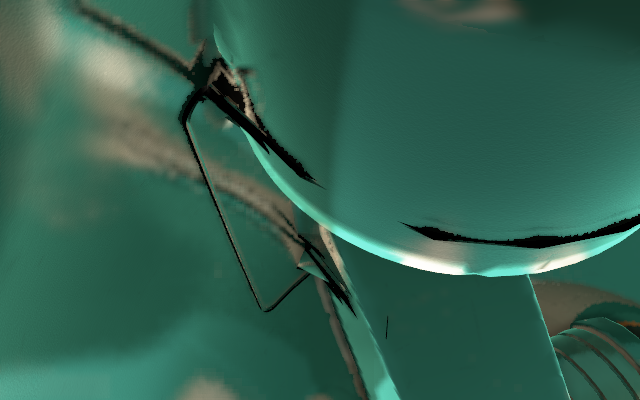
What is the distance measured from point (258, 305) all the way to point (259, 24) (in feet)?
0.854

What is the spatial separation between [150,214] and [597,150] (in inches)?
5.60

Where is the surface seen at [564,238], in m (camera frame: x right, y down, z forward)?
(0.062, 0.010, 0.136)

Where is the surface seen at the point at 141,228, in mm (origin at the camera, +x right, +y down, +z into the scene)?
(-62, 10, 187)

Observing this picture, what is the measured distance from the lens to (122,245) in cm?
17.8

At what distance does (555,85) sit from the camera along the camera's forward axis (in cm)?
8.3

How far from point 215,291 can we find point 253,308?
0.053m

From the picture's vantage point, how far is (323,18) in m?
0.091

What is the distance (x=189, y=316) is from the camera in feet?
0.915

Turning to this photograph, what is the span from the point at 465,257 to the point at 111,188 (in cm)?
9.8

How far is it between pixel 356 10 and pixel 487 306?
0.265 meters

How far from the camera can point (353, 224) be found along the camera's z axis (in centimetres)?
15.4

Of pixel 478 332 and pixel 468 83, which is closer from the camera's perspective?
pixel 468 83

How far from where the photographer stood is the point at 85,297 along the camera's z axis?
164 millimetres

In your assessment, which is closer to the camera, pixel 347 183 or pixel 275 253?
pixel 347 183

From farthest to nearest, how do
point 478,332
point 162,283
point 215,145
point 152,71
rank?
1. point 478,332
2. point 162,283
3. point 215,145
4. point 152,71

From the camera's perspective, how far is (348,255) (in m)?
0.289

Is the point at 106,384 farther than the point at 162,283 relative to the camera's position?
No

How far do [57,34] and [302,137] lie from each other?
0.214ft

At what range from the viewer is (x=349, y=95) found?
4.10 inches

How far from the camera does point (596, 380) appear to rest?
38.1 cm

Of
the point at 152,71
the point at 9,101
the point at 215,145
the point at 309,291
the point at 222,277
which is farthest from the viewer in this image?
the point at 309,291

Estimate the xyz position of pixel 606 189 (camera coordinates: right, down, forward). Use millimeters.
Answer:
(59, -2, 112)
